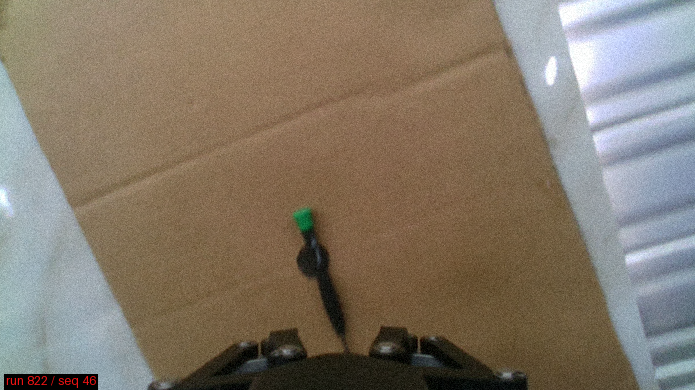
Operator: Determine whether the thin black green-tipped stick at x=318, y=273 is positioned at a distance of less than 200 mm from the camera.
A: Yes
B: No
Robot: B
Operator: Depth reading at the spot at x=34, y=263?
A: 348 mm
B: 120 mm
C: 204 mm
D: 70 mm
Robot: A
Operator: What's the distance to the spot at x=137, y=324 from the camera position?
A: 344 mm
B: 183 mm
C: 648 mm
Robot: A
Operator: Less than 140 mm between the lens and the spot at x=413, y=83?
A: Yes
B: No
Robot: B
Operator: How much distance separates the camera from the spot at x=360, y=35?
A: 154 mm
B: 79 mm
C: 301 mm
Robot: C
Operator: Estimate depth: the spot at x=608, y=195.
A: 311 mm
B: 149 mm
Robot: A
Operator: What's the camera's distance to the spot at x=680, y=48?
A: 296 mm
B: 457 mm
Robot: A
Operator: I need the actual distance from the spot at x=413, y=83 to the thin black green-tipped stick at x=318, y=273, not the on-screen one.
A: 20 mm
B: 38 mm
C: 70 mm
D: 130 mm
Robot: D
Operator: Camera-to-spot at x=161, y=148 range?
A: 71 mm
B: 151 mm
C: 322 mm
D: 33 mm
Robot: C
